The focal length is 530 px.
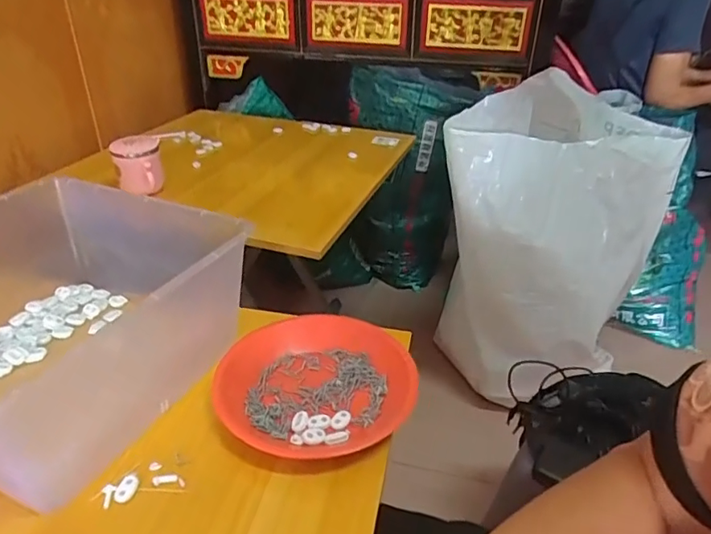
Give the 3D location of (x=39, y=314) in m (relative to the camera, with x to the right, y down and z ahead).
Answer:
(-0.365, 0.055, 0.614)

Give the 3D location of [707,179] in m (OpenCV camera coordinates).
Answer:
(0.971, -0.241, 1.464)

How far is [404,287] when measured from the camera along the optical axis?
1.554 meters

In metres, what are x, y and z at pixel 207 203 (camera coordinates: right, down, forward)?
(-0.454, -0.194, 1.632)

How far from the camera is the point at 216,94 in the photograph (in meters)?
1.363

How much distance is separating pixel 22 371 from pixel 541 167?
78.4 cm

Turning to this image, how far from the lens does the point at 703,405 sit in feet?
0.978

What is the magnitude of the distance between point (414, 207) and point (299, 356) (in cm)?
87.8

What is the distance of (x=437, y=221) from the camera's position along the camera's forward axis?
1399mm

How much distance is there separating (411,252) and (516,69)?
53.7 centimetres

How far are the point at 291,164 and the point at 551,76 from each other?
0.724 meters

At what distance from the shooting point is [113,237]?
62.8 centimetres

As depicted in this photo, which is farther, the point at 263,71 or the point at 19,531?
the point at 263,71

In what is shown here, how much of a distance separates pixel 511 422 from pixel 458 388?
0.304 metres

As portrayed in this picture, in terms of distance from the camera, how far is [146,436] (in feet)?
1.555

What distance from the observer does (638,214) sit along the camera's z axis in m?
0.919

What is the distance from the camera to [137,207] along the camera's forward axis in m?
0.592

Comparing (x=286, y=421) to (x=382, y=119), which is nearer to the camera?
(x=286, y=421)

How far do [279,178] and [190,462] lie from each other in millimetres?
1092

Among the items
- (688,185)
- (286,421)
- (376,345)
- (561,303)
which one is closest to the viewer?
(286,421)

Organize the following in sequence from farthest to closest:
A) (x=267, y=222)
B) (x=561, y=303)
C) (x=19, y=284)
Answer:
1. (x=267, y=222)
2. (x=561, y=303)
3. (x=19, y=284)

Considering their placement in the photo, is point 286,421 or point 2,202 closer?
point 286,421

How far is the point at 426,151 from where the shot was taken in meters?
1.275
